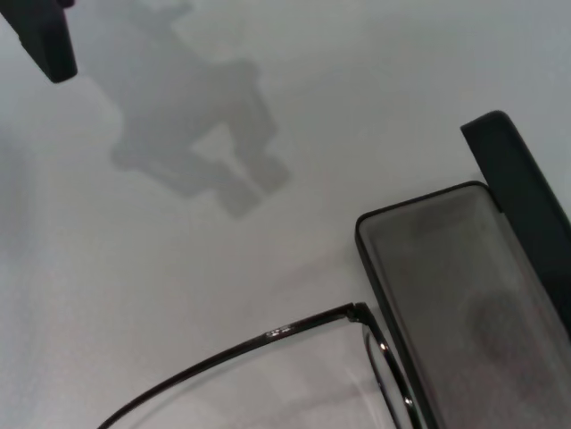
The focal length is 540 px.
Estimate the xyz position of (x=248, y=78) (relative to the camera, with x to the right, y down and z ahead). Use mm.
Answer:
(-23, -72, 284)

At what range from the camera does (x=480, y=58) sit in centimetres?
28.5

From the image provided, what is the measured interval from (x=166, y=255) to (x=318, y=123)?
0.099 metres

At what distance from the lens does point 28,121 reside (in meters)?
0.276

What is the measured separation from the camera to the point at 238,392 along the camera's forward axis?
8.83 inches

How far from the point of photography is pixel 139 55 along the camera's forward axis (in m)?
0.290

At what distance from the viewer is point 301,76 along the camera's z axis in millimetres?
284

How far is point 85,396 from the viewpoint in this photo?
22.5 centimetres

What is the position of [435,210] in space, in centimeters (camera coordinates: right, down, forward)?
(6.6, -0.2, 24.7)

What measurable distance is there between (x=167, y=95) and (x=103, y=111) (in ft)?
0.108

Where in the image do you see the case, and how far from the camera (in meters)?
[464, 269], 0.236 meters

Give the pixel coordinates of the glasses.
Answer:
[268, 335]

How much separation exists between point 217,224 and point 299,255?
0.136 feet

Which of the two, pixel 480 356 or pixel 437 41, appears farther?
pixel 437 41

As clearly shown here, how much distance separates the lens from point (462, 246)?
240mm

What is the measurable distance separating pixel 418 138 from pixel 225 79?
104 mm

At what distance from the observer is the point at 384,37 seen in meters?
0.292
